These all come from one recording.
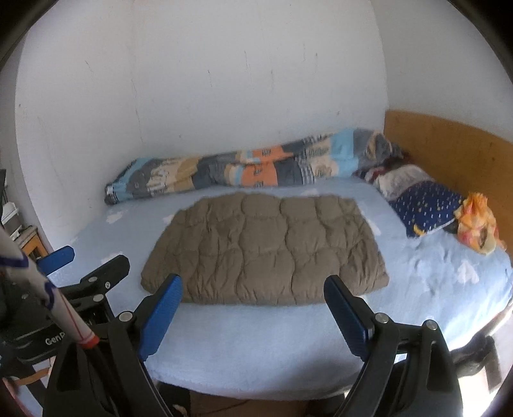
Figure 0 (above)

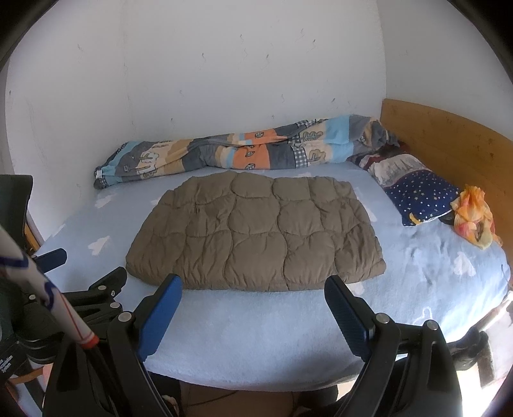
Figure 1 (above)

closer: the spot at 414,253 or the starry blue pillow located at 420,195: spot at 414,253
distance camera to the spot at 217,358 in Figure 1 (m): 0.280
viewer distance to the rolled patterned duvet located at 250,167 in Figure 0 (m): 0.978
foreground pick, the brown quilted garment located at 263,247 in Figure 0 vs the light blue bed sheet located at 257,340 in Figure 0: light blue bed sheet
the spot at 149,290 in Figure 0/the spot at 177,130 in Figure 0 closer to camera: spot at 149,290 in Figure 0
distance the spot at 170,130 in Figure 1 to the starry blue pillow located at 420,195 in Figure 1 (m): 1.578
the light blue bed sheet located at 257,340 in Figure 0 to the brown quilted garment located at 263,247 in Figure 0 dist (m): 0.187
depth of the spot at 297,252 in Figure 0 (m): 0.394
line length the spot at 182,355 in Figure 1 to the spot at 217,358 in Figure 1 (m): 0.065
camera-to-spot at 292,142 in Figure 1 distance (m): 0.960
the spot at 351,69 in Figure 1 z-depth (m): 0.953
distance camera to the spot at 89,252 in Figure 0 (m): 0.601
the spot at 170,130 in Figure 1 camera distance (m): 1.301
